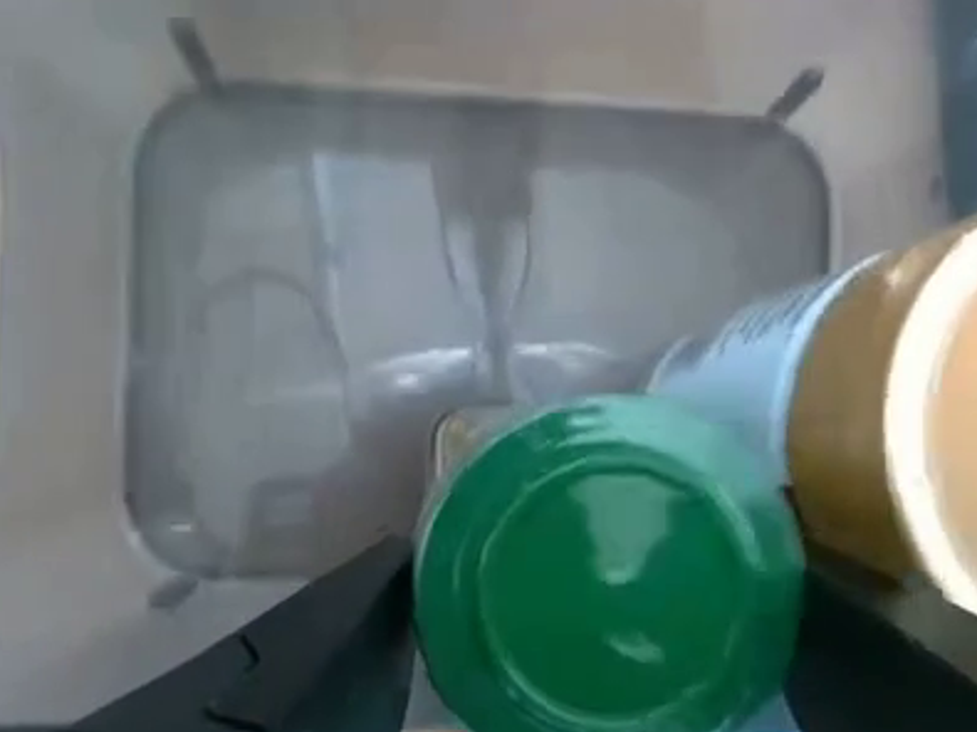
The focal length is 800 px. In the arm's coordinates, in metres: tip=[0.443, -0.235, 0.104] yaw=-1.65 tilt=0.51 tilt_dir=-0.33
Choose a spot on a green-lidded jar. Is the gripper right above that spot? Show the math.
Green-lidded jar: at (609, 587)
Where the gripper would land: (588, 562)
Gap right in the image ≈ -0.003 m
Gap up in the image ≈ -0.001 m
Image right, in the arm's axes = (cos(yaw), sin(yaw)) = (cos(-1.65), sin(-1.65)) = (-0.079, -0.997)
Image up, in the arm's axes = (-sin(yaw), cos(yaw)) = (0.997, -0.079)
Move = gap right × image right + gap up × image up = -0.003 × (-0.079, -0.997) + (-0.001) × (0.997, -0.079) = (-0.001, 0.003) m
Target = tip + move = (0.443, -0.235) + (-0.001, 0.003) = (0.442, -0.232) m
Length of the move = √((-0.001)² + 0.003²) = 0.003 m
Lined up (within 0.02 m)? 0.003 < 0.02, so yes
